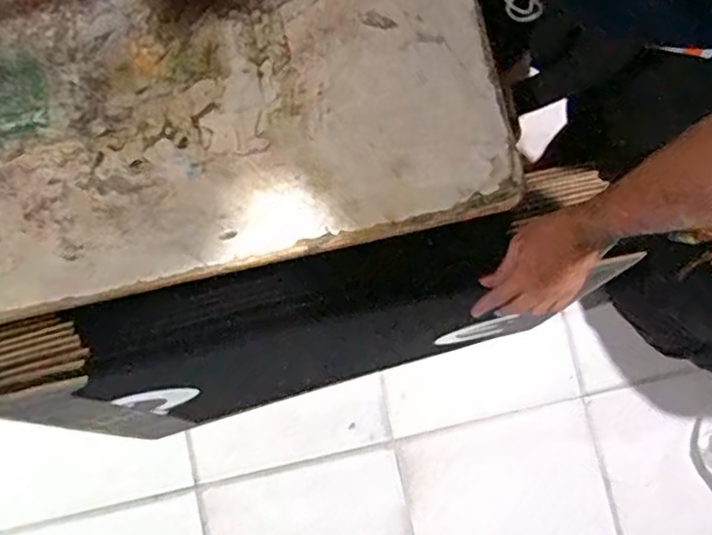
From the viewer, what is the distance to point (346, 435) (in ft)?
4.163

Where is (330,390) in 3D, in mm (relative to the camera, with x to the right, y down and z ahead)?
(-51, 252, 1292)

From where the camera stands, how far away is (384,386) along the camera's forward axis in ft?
4.262

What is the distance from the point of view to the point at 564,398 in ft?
4.250

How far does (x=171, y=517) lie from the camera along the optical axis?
1.260 metres

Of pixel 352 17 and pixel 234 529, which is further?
pixel 234 529

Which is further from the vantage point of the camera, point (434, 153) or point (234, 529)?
point (234, 529)

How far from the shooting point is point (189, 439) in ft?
4.144

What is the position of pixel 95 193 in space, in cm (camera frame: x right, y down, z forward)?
(-22.7, -6.5, 56.4)

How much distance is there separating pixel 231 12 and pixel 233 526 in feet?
3.278

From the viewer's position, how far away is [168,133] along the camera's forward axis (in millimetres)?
571

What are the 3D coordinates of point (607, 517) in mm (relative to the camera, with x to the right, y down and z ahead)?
(508, 503, 1242)

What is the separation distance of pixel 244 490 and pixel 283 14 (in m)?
0.950

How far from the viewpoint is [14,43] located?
0.585m

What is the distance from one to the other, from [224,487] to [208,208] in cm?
85.4

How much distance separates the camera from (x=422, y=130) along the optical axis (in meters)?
0.563

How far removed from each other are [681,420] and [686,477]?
0.116 metres

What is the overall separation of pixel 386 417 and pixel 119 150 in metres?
0.868

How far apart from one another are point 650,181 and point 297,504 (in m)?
0.979

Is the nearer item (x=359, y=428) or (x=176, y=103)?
(x=176, y=103)

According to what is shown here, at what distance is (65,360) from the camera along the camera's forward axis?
2.309ft
